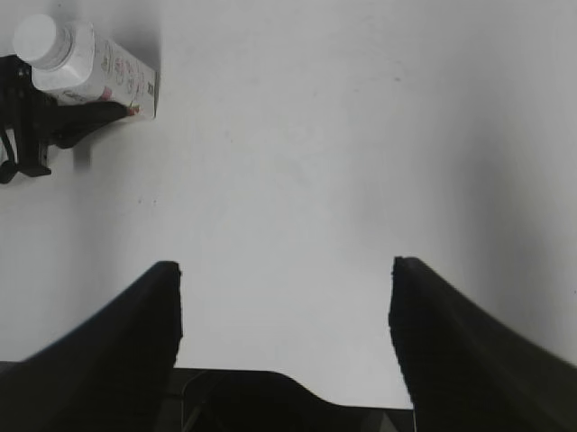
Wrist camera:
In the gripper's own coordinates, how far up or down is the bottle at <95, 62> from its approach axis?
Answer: Go 2.7 cm up.
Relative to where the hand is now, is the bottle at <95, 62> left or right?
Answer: Left, as far as I can tell.
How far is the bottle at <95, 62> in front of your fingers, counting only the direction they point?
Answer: Approx. 26.1 cm.
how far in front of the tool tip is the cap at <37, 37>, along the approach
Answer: Around 25.4 cm forward.
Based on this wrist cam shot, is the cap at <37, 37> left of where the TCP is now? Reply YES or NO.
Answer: YES.
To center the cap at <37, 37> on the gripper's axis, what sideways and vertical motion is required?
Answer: The gripper should go 17.8 cm left and 4.6 cm up.
